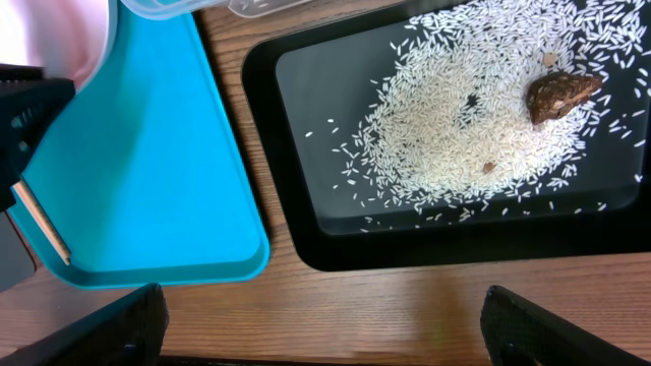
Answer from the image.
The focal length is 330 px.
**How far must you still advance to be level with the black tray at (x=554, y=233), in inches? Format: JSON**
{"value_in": 5.7}

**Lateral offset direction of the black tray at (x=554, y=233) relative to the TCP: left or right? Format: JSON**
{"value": "right"}

